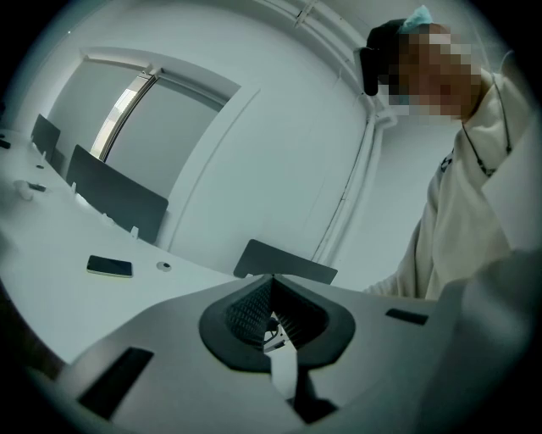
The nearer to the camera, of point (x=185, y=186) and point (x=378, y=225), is point (x=185, y=186).
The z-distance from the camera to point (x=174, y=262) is 502 mm.
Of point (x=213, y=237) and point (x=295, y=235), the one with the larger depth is point (x=295, y=235).
